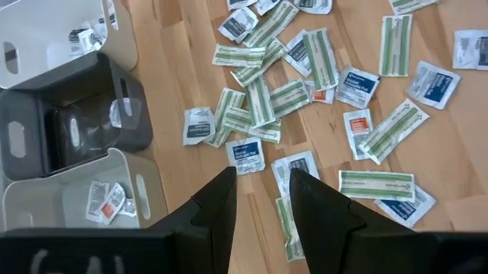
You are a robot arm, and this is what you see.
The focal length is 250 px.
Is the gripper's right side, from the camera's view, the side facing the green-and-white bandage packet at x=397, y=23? yes
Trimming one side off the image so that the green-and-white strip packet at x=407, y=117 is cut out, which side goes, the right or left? right
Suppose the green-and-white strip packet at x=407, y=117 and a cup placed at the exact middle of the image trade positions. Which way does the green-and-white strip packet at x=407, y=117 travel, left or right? left
